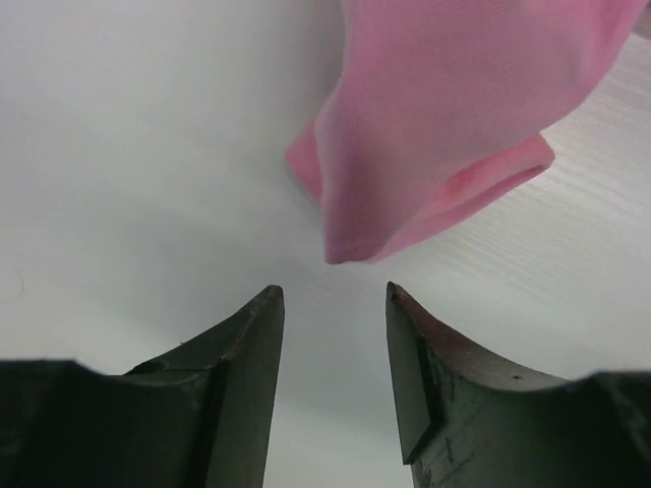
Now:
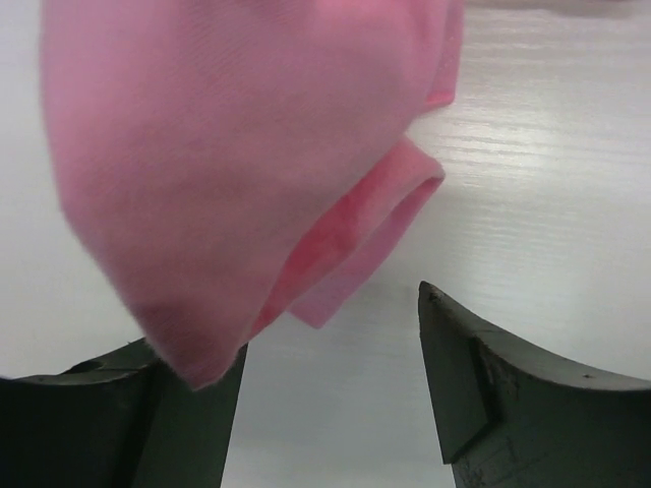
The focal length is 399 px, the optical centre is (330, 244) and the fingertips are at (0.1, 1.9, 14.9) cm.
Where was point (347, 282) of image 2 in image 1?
[418, 232]
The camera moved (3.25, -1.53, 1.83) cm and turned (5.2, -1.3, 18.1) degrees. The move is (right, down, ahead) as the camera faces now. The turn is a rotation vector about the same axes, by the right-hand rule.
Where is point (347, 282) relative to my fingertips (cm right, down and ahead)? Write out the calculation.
In image 1: (418, 232)
Lens distortion: small
Without the rotation = (418, 232) rotated by (-5.2, 1.3, -18.1) degrees = (425, 239)
Disparity in x = 425 − 347 = 78 px
Pixels from centre = 425 − 330 = 95 px
Depth = (focal length × move right − pixels from centre × move ahead) ÷ disparity = (399 × 3.25 − 95 × 1.83) ÷ 78 = (1296.75 − 173.85) ÷ 78 = 1122.9 ÷ 78 = 14.4 cm
Right of the camera = (x − centre x) × depth ÷ focal length = (347 − 330) × 14.4 ÷ 399 = 0.6 cm
Down from the camera = (y − centre y) × depth ÷ focal length = (282 − 244) × 14.4 ÷ 399 = 1.4 cm
From the fingertips = (right, down, depth) − fingertips = (0.6, 1.4, 14.4) − (0.1, 1.9, 14.9) = (0.5, -0.5, -0.5) cm
Would closing now pinch that exact spot? yes
